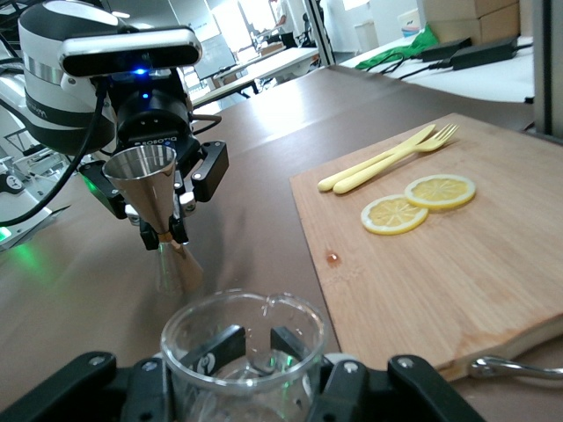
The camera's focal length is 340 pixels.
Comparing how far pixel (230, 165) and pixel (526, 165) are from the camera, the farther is pixel (230, 165).
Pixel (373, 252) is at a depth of two hundred seventy millimetres.
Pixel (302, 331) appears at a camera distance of one hundred forty-eight millimetres.
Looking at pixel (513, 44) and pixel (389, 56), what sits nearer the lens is pixel (513, 44).
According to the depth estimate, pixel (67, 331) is three hundred seventy-five millimetres from the camera.
